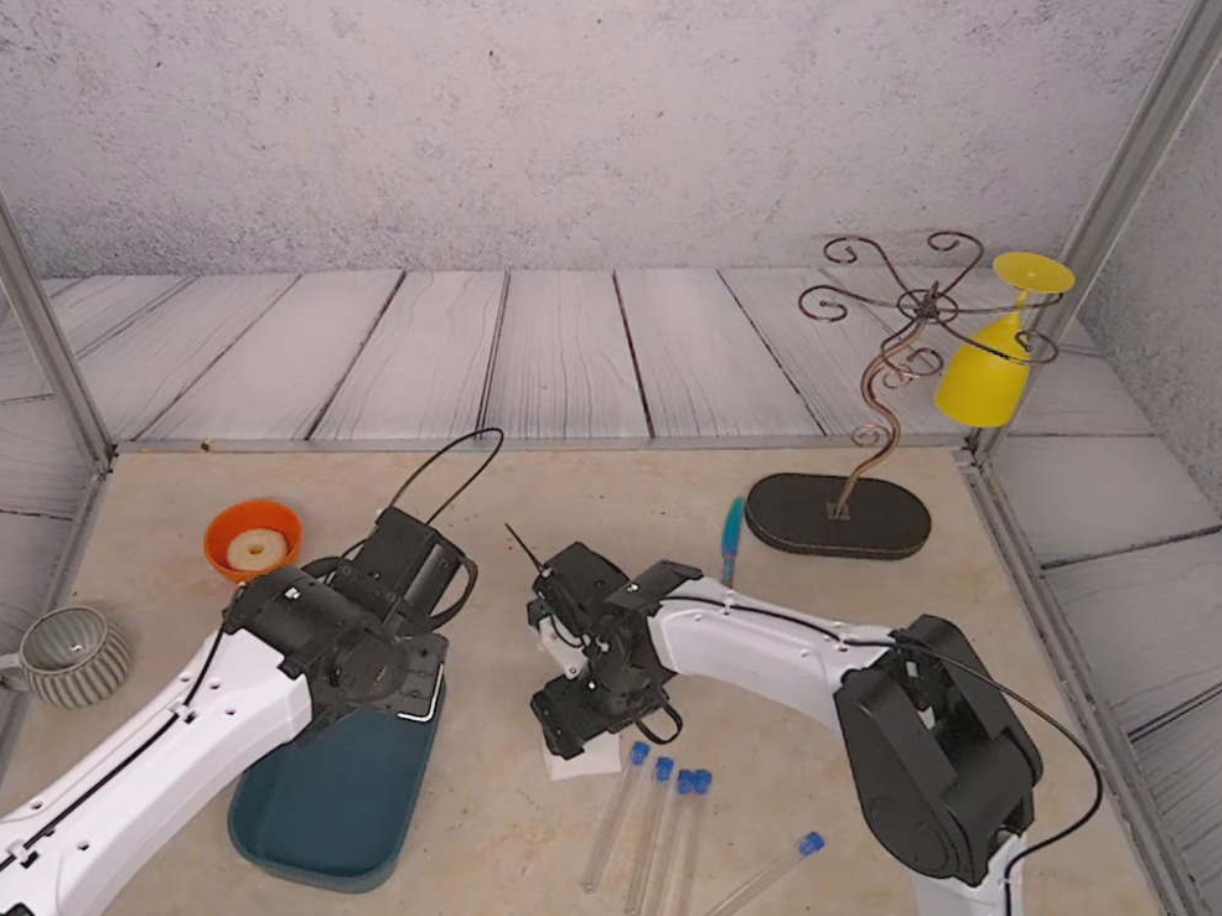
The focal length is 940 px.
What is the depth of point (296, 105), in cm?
93.7
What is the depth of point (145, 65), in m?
0.904
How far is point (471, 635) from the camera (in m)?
1.058
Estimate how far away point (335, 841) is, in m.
0.888
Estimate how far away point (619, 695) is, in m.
0.814
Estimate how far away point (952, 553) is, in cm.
112.5
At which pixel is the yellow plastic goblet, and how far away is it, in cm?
(982, 382), 98.8 cm
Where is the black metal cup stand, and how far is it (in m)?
(923, 316), 0.919 m
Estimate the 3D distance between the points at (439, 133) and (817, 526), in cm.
62.6
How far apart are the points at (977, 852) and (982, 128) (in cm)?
75.6
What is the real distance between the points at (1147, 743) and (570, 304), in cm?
78.1
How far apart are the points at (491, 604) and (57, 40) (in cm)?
71.4
